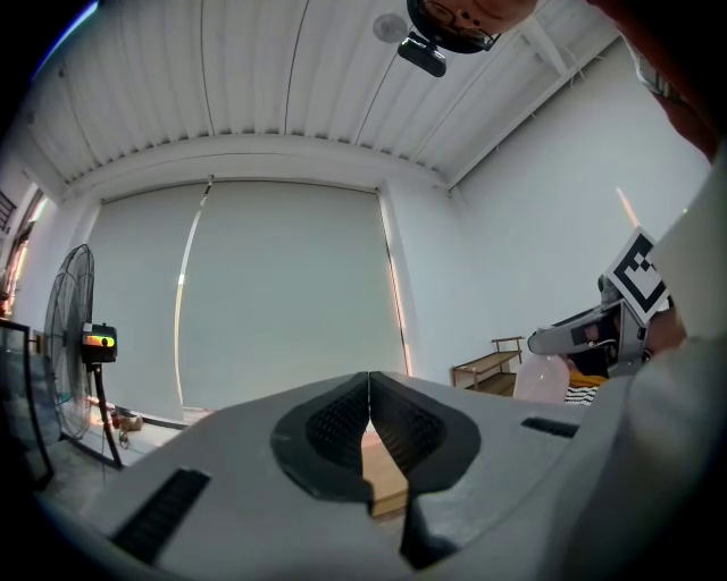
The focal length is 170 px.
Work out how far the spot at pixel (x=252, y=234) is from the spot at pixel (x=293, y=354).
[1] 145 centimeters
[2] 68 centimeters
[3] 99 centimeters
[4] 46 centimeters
[3] 99 centimeters
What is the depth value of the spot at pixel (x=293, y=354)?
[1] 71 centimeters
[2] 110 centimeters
[2] 110 centimeters
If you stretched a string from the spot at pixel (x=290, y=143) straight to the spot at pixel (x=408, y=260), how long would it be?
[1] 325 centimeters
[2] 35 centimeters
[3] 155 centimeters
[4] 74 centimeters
[3] 155 centimeters
